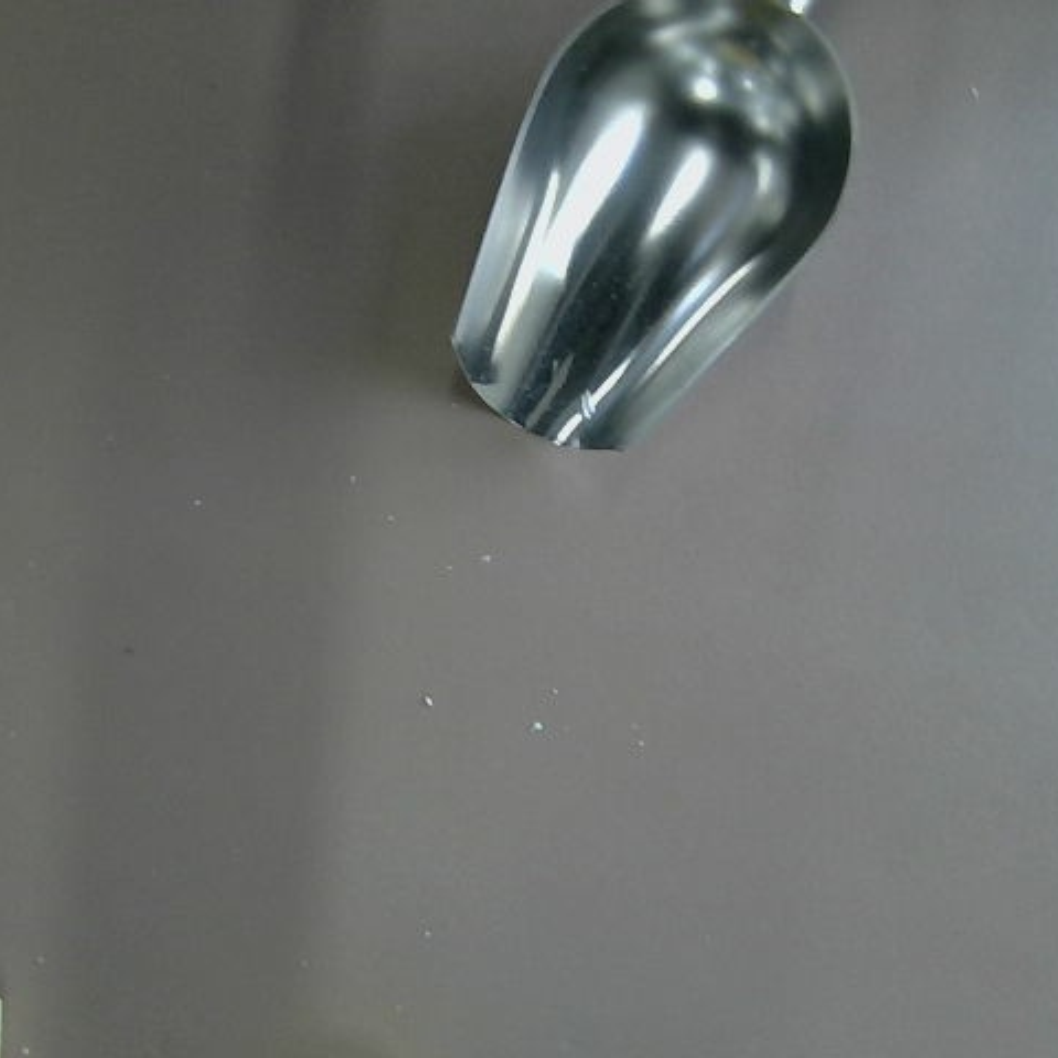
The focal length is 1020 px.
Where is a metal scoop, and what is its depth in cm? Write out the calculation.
Location: (677, 170)
Edges: (519, 143), (785, 276)
Size in the image = √((785 - 519)² + (276 - 143)²) = 297 px
Physical size ≈ 9.0 cm
Depth = focal length · physical size / size in the image = 1020 · 9.0 / 297 = 30.9 cm
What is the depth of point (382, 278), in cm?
34.4
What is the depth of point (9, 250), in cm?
34.1
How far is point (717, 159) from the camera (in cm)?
30.5
